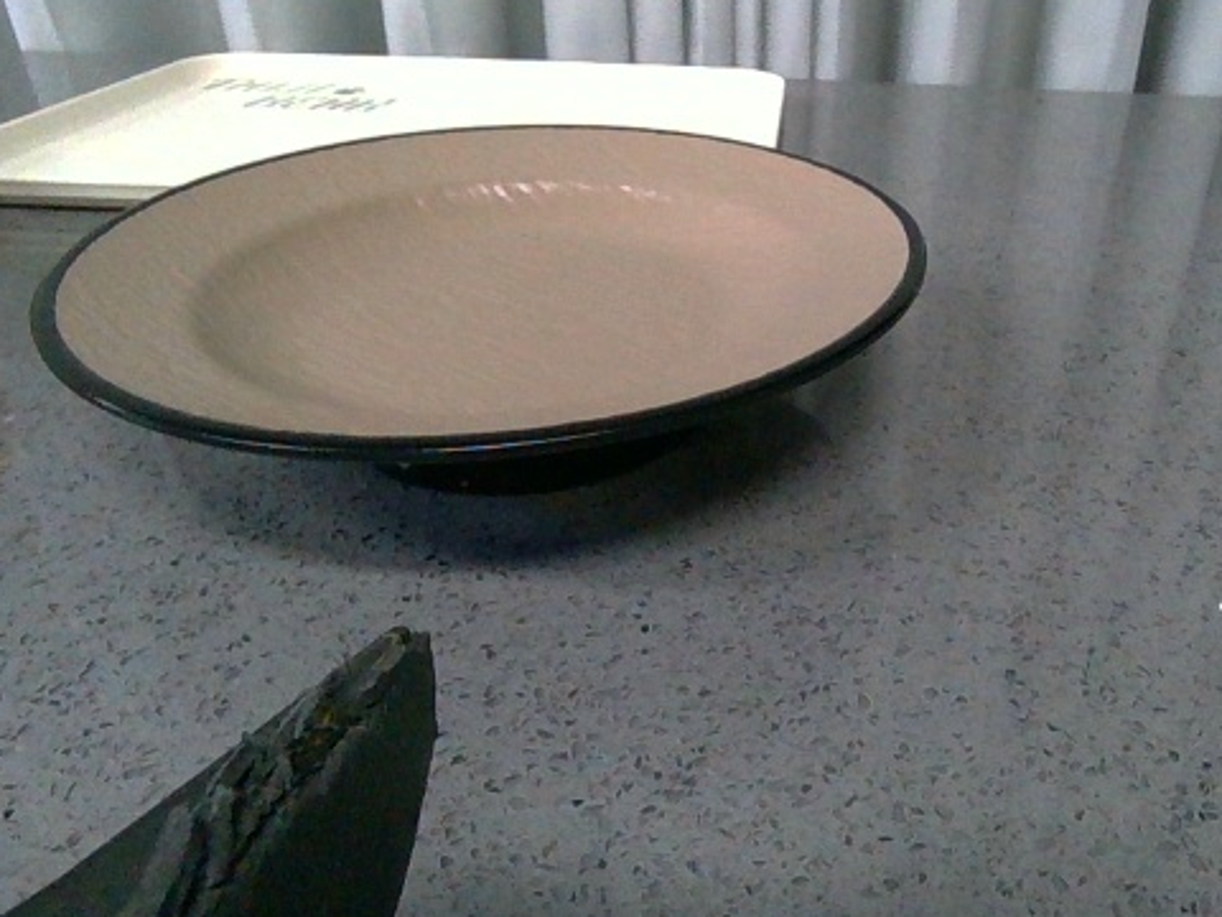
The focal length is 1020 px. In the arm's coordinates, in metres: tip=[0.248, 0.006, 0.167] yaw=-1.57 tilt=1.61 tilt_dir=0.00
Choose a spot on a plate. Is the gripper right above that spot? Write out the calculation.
Plate: at (474, 278)
Where the gripper would land: below the image
Gap right in the image: about -0.094 m
Gap up in the image: about 0.231 m
Image right, in the arm's axes = (cos(yaw), sin(yaw)) = (cos(-1.57), sin(-1.57)) = (0.001, -1.000)
Image up, in the arm's axes = (-sin(yaw), cos(yaw)) = (1.000, 0.001)
Move = gap right * image right + gap up * image up = -0.094 * (0.001, -1.000) + 0.231 * (1.000, 0.001) = (0.231, 0.094) m
Target = tip + move = (0.248, 0.006) + (0.231, 0.094) = (0.479, 0.100) m
Distance to move = sqrt(0.231^2 + 0.094^2) = 0.249 m
Lined up (within 0.02 m)? 0.249 >= 0.02, so no
